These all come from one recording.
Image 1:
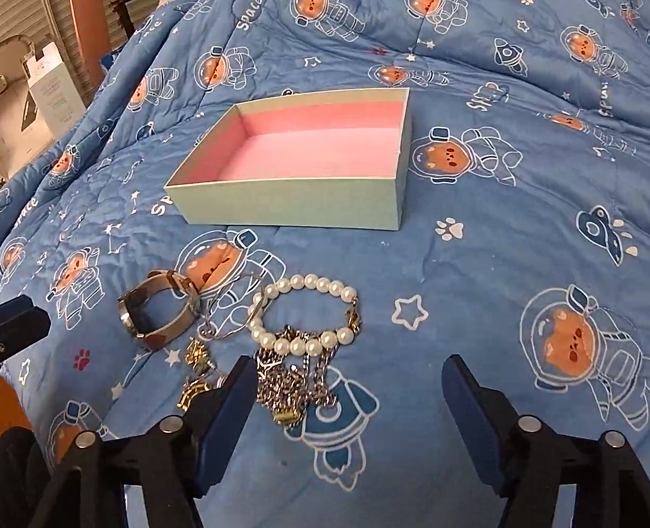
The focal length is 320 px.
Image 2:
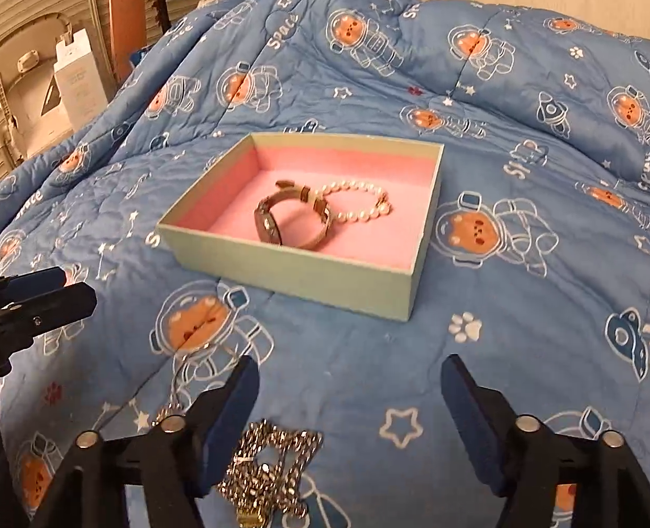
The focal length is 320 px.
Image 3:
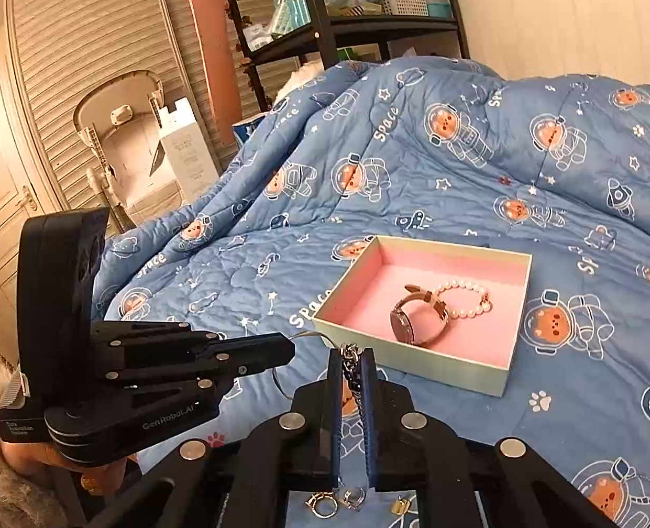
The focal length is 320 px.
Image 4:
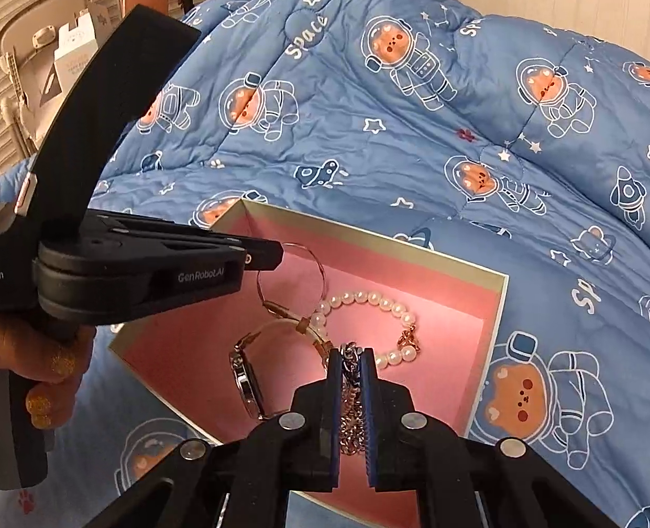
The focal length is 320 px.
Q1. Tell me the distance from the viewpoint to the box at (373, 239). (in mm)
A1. Approximately 202mm

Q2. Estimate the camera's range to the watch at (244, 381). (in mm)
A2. Approximately 158mm

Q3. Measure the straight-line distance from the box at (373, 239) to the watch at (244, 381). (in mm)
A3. Approximately 115mm

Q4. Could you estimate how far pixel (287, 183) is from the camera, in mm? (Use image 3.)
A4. Approximately 589mm

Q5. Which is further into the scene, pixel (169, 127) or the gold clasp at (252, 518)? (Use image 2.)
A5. Pixel (169, 127)

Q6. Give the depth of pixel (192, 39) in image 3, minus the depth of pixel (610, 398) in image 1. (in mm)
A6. 1270mm

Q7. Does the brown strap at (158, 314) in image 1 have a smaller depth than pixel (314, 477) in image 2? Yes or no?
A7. No

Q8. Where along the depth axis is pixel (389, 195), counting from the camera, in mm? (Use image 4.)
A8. Approximately 315mm

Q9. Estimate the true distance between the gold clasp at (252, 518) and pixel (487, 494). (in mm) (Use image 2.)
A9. Approximately 117mm

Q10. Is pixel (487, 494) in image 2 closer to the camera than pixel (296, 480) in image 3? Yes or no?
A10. No

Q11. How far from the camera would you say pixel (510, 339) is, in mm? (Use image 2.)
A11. Approximately 171mm

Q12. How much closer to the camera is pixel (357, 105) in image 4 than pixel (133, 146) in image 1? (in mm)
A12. 110mm

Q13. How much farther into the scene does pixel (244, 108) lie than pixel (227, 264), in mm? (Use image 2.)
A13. Approximately 223mm

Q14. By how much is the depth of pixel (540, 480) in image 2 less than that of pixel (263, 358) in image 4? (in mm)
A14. 156mm

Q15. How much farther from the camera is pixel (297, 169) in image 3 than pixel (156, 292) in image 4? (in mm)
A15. 482mm

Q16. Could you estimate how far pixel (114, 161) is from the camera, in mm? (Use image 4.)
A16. Approximately 401mm

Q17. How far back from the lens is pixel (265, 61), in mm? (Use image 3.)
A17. Approximately 1038mm

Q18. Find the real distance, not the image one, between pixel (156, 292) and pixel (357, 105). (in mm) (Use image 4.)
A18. Approximately 348mm

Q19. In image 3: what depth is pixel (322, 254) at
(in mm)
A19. Approximately 500mm

